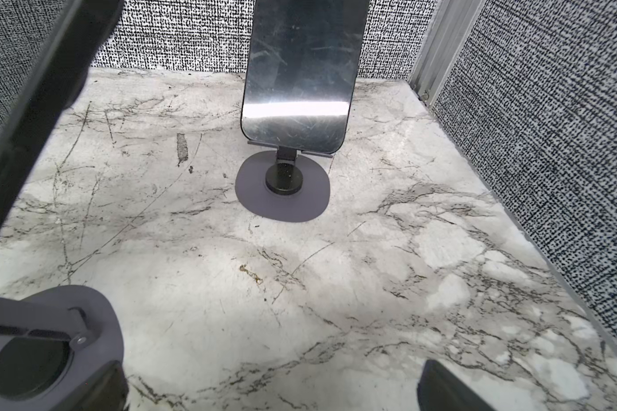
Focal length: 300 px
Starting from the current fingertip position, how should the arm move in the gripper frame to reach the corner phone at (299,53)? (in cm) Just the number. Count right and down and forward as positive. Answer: [1.3, -8.7, 15.3]
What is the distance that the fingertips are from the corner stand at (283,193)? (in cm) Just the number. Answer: 17.1
